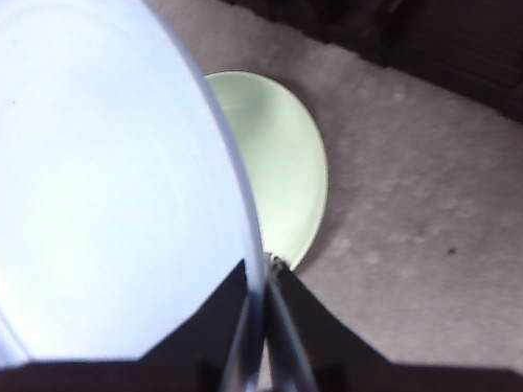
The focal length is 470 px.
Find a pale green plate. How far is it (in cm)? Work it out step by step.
Location: (276, 134)
Endpoints: (253, 74), (309, 245)
Span in pixels = sqrt((309 - 253)**2 + (245 - 74)**2) = 180 px
Physical span ~ 15.4 cm
Depth = focal length * physical span / span in pixels = 470 * 15.4 / 180 = 40.2 cm
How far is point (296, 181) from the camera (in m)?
0.394
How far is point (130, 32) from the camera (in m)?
0.151
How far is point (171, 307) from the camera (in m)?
0.173
